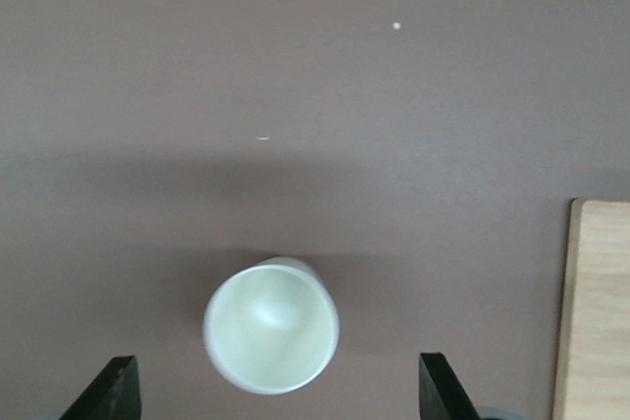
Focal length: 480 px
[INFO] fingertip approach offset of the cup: 18.3 cm
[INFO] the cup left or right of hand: left
